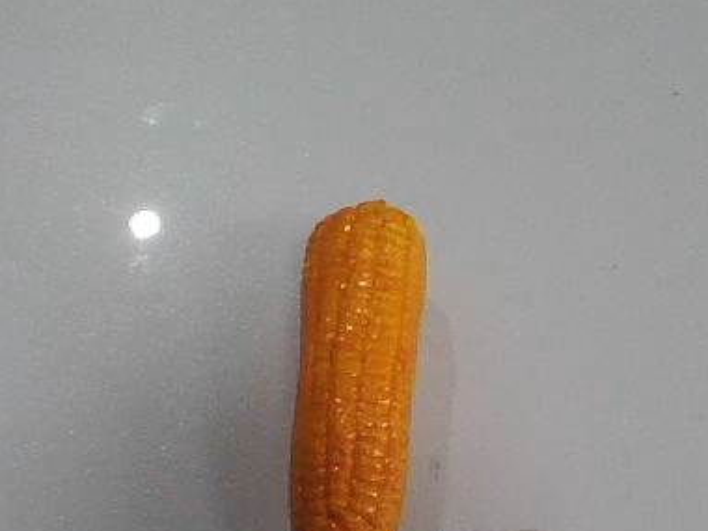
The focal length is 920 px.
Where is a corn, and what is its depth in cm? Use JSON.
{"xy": [364, 258], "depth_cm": 31.2}
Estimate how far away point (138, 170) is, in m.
0.39
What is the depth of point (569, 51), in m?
0.39
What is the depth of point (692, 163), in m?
0.37
